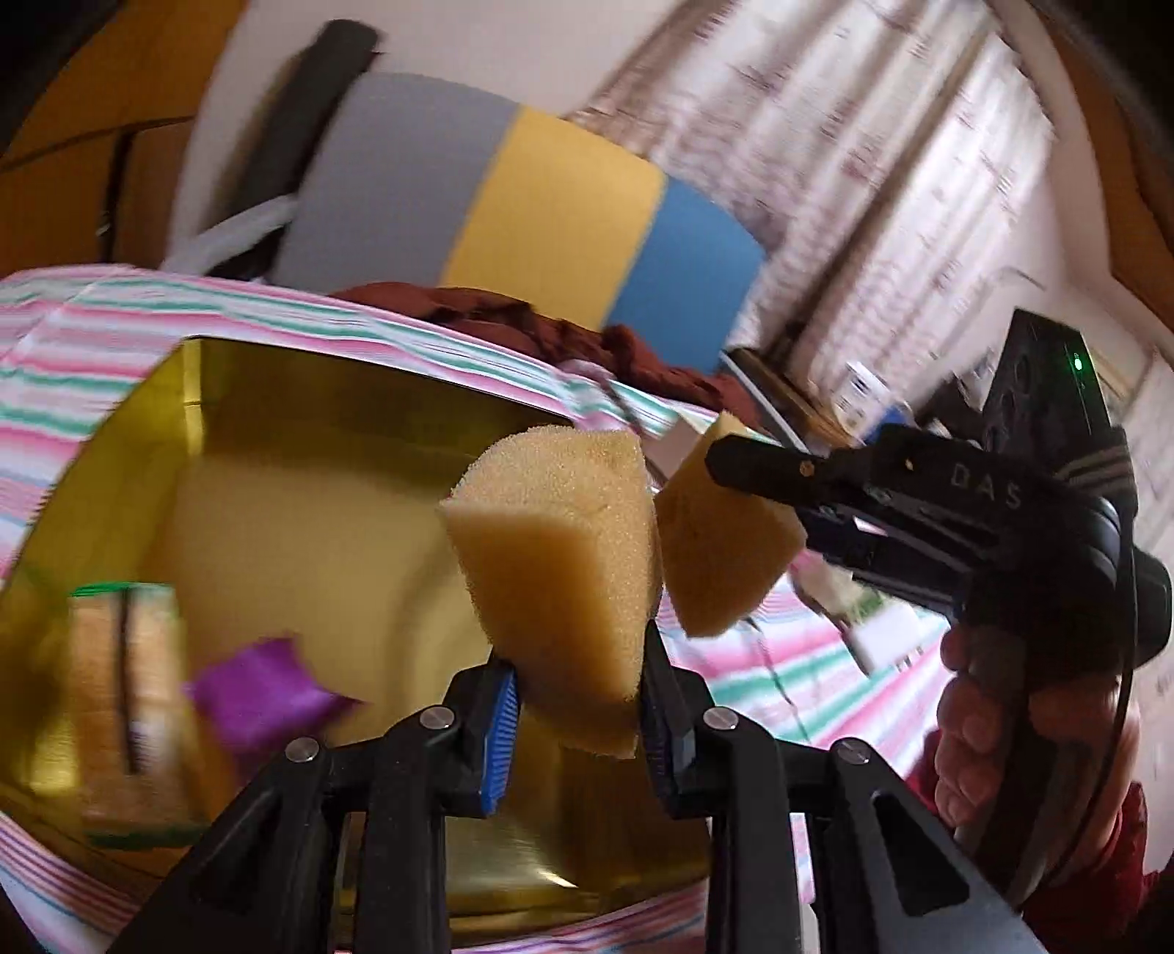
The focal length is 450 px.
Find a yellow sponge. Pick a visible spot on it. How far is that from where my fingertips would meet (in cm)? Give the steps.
Where the fingertips would meet: at (576, 630), depth ≈ 13.1 cm
Yellow sponge: at (727, 544), depth ≈ 15.9 cm
Ahead = object depth - fingertip depth = 15.9 - 13.1 = 2.8 cm
Right of the fingertips ≈ 5.5 cm
Down from the fingertips ≈ -2.3 cm
Straight-line distance = √(ahead² + right² + down²) = √(2.8² + 5.5² + (-2.3)²) = 6.6 cm
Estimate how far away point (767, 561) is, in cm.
15.2
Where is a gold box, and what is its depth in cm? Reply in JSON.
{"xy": [266, 481], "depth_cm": 20.9}
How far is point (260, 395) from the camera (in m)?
0.229
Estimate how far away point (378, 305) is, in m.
0.573
